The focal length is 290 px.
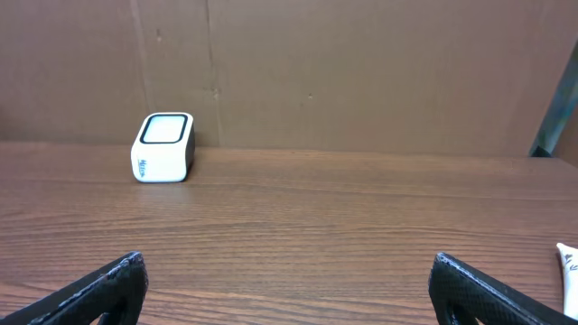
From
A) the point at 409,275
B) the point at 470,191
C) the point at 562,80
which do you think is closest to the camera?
the point at 409,275

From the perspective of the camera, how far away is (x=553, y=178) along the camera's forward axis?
529 millimetres

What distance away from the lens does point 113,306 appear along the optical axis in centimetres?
7.9

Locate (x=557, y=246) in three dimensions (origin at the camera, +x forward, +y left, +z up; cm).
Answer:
(35.0, -32.7, -10.3)

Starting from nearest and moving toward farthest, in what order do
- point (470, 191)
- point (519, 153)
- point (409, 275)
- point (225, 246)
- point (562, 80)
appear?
point (409, 275), point (225, 246), point (470, 191), point (562, 80), point (519, 153)

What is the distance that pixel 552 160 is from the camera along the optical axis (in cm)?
59.7

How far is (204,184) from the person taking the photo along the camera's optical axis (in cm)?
49.7

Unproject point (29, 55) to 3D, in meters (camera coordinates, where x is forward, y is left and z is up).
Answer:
(0.588, 0.520, 0.214)

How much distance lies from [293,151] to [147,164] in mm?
284

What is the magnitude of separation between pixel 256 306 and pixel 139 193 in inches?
11.44

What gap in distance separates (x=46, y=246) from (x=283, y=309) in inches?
12.00

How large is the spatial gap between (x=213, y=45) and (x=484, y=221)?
539mm

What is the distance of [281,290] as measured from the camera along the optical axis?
30.4cm

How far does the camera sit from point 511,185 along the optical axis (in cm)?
50.4

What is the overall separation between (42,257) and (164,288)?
165mm

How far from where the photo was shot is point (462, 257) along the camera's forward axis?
0.348 metres

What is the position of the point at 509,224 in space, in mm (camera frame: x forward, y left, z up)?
(407, -314, -89)

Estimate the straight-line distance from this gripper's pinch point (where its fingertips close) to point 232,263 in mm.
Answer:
264

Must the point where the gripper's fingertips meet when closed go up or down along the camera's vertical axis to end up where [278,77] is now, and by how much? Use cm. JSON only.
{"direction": "up", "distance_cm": 20.0}

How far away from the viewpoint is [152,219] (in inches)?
16.08

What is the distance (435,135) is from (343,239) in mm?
361

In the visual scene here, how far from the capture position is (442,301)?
8.7 centimetres

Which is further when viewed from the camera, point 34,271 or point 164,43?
point 164,43

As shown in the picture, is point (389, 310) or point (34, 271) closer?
point (389, 310)

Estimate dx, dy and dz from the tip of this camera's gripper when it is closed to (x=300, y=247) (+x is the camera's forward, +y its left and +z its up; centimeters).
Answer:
(26.7, -1.8, -7.2)

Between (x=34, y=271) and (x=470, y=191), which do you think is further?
(x=470, y=191)

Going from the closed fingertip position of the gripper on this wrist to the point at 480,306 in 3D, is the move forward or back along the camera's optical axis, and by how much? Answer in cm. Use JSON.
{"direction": "back", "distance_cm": 2.4}
